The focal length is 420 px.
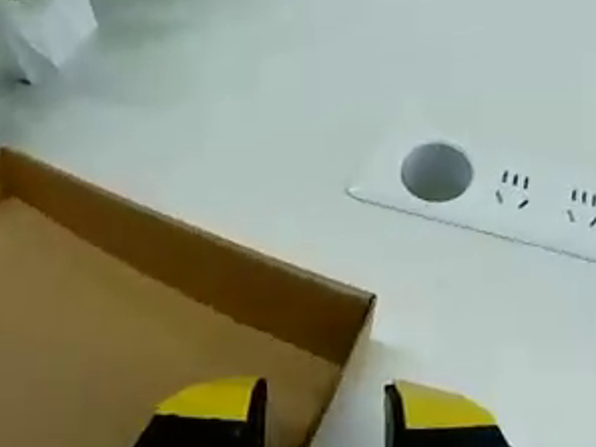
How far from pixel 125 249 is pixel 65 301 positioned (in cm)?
4.8

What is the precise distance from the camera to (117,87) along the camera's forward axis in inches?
14.07

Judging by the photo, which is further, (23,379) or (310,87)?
(310,87)

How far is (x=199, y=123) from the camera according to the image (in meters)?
0.298

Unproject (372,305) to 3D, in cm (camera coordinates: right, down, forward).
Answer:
(2.7, 3.1, 15.5)

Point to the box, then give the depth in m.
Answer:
(45, 351), 0.188 m

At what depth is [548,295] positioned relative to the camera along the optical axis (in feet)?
0.586

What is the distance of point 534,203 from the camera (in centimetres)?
20.5

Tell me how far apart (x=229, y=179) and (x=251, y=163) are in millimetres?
17

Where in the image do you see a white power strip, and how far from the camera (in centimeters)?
(566, 221), 19.4 centimeters

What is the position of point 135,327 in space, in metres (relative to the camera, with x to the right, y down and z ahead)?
(-0.083, 0.054, 0.201)

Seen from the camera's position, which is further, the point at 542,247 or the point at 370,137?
the point at 370,137

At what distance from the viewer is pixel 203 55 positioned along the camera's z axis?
348mm

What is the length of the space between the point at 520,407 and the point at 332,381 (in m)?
0.086

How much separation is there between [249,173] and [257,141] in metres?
0.026

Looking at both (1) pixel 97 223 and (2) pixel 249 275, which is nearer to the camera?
(2) pixel 249 275

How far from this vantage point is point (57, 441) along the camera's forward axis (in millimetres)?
151

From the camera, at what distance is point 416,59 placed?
0.283m

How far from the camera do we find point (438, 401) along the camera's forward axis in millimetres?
95
